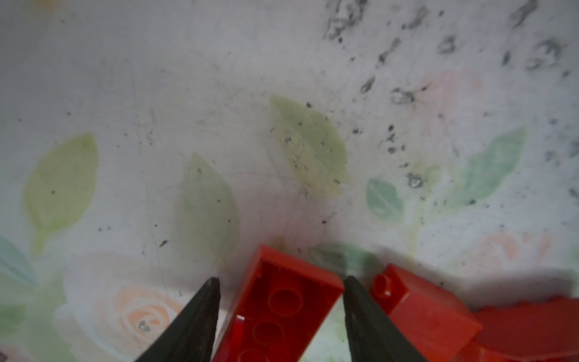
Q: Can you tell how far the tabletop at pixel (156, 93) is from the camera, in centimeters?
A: Its depth is about 7.4 centimeters.
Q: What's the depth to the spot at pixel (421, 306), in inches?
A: The spot at pixel (421, 306) sits about 3.1 inches away.
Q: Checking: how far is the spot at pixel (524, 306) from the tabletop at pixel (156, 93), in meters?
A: The distance is about 0.179 meters.
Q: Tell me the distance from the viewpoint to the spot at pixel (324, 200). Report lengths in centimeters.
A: I'd say 8.4 centimeters.
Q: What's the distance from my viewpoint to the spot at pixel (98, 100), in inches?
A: It's about 3.0 inches away.
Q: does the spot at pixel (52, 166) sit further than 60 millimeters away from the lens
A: Yes
